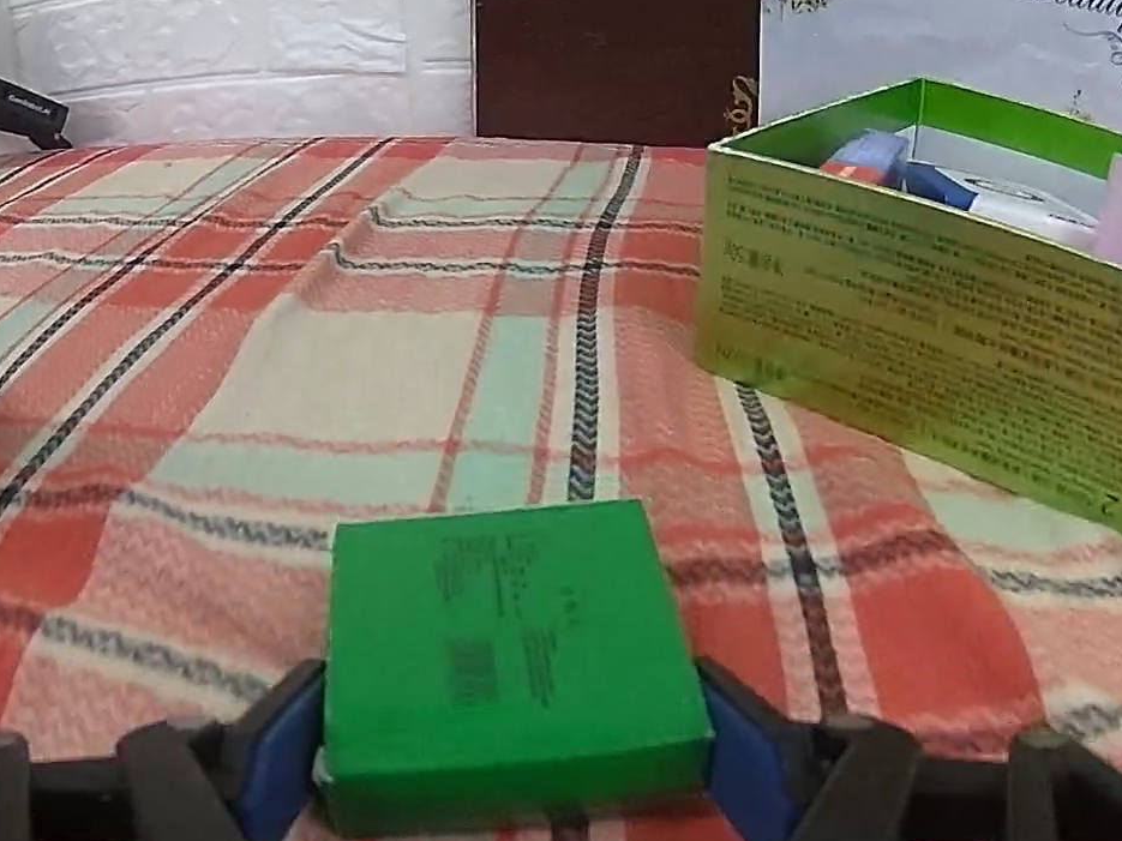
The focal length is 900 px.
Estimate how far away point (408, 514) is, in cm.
20.1
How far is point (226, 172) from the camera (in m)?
0.454
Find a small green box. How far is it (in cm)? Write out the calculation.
Pixel: (513, 634)
Endpoints: (324, 683), (691, 650)
Size in pixels = sqrt((691 - 324)^2 + (683 - 650)^2) = 368 px
Physical size ≈ 5.3 cm
Depth = focal length * physical size / size in pixels = 900 * 5.3 / 368 = 13.0 cm
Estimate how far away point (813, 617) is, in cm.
17.2
